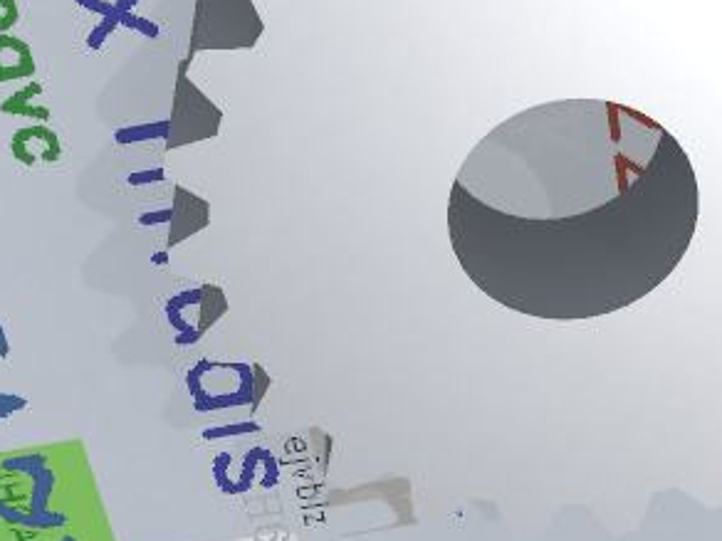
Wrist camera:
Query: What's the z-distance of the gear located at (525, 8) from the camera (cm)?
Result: 10.6
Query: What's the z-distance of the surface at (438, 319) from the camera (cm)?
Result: 11.6
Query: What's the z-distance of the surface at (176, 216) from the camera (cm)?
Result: 11.6
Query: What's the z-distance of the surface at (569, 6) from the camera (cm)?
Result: 10.6
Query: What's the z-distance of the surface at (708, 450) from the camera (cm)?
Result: 12.1
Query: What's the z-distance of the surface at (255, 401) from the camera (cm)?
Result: 12.0
